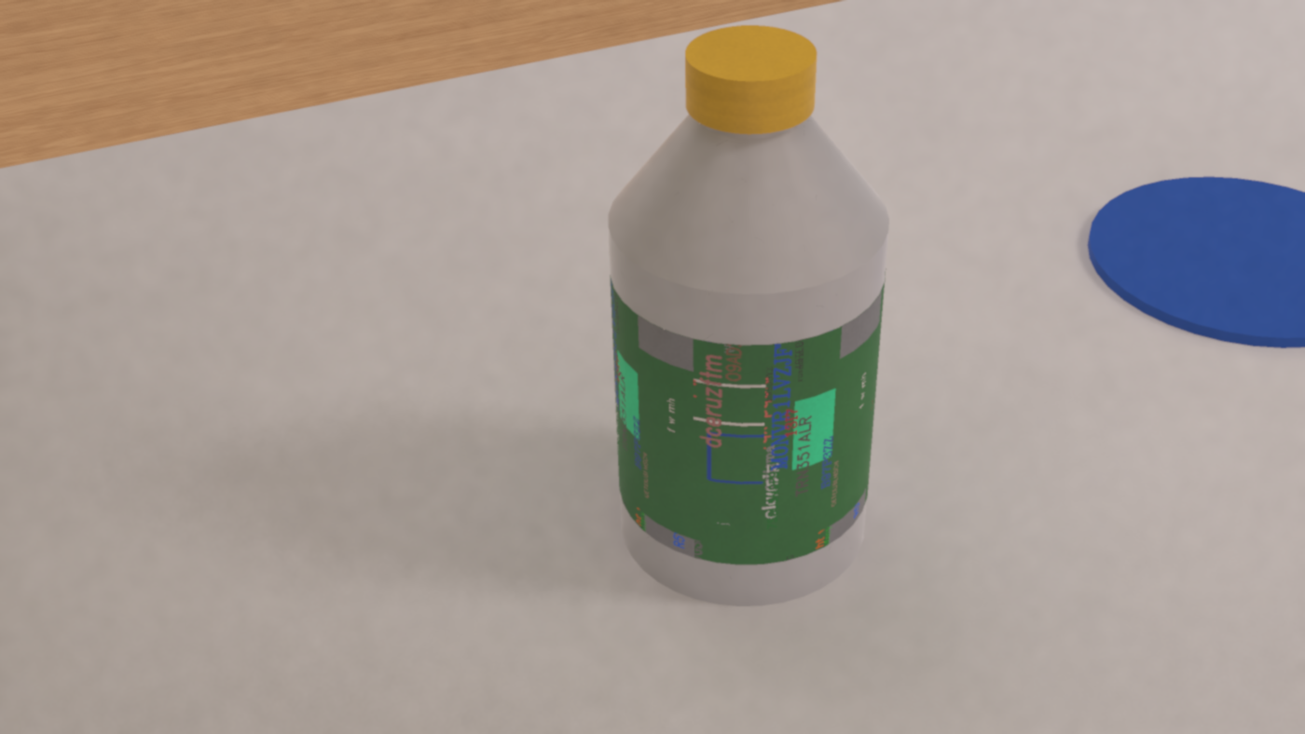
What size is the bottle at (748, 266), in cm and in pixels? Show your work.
Real size: about 15.0 cm
Edges: (748, 25), (748, 605)
Size in pixels = 605 - 25 = 580 px
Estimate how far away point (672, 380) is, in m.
0.372
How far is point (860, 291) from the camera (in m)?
0.363
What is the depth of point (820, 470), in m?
0.387
